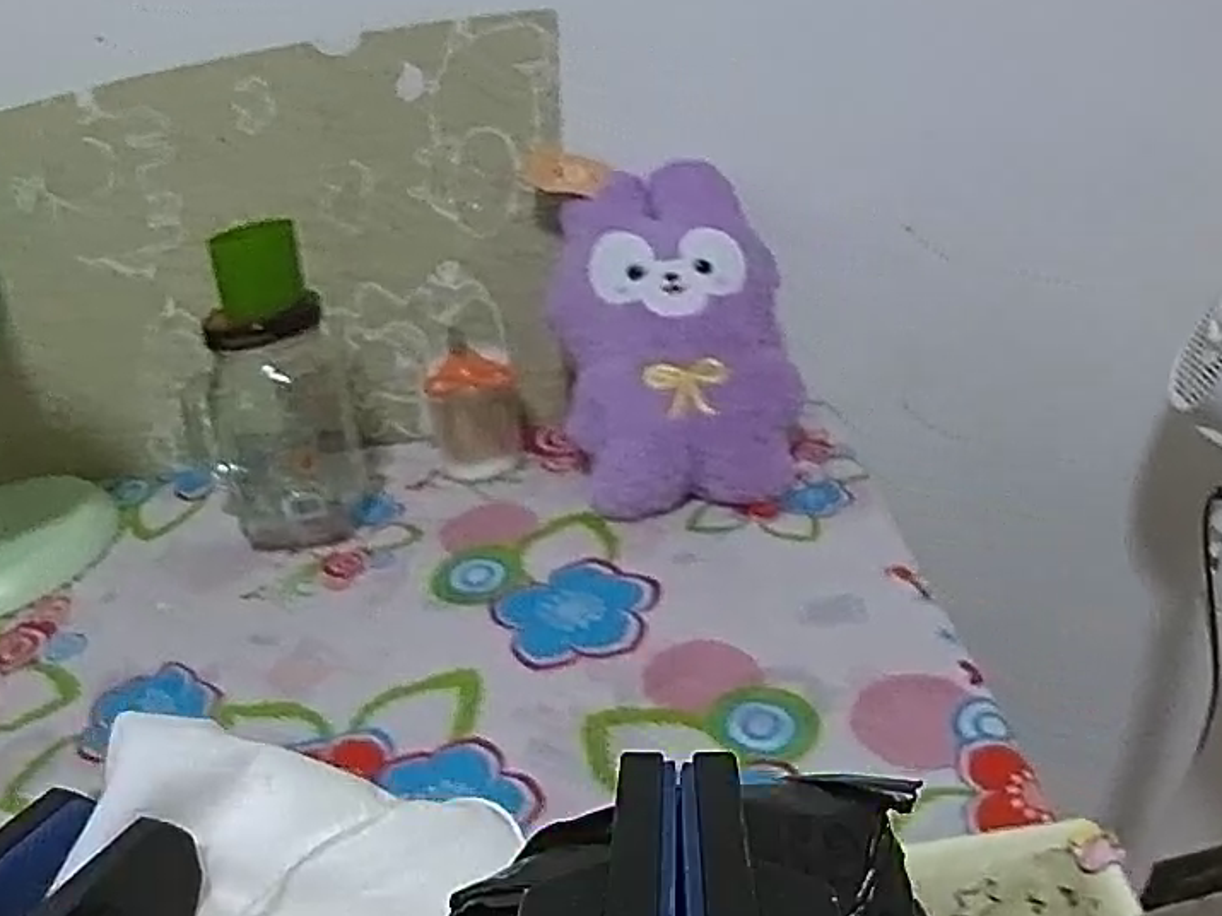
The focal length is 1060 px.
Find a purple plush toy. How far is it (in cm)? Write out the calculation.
Location: (689, 393)
Opposite edges: (570, 354), (778, 323)
Size in pixels = sqrt((778 - 570)^2 + (354 - 323)^2) = 210 px
True size ≈ 12.4 cm
Depth = focal length * true size / size in pixels = 1060 * 12.4 / 210 = 62.6 cm
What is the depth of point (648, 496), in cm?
59.5
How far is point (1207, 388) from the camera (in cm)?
61.4
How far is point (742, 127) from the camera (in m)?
0.65
